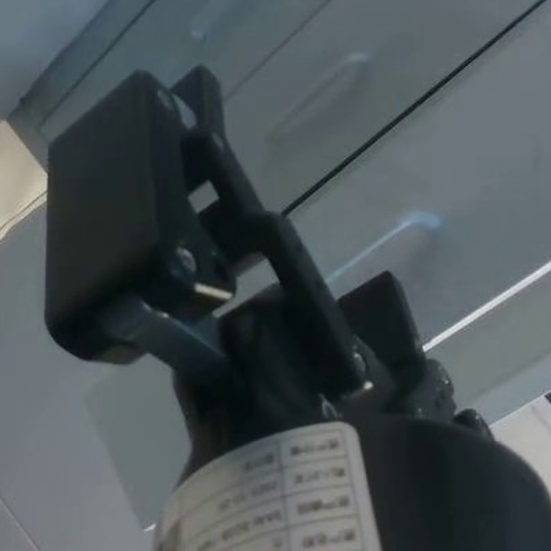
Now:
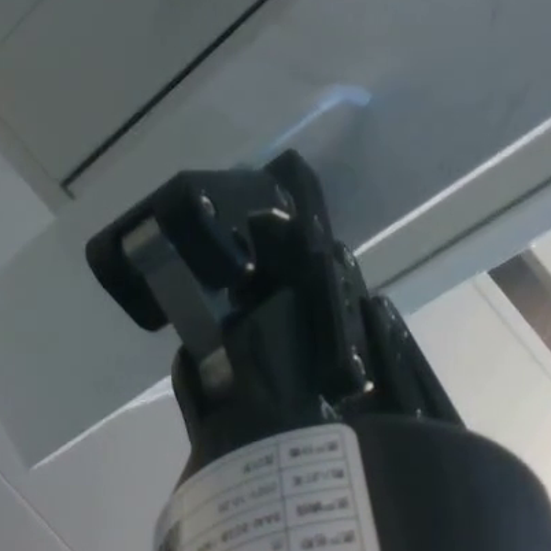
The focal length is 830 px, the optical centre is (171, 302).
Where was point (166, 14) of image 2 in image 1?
[271, 167]
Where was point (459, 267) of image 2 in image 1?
[527, 389]
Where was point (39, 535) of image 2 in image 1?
out of view
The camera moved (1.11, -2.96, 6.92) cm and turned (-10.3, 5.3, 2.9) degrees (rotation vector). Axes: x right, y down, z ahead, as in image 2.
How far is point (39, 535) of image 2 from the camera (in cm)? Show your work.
In image 1: out of view, so can't triangulate
Estimated depth ≈ 132.8 cm
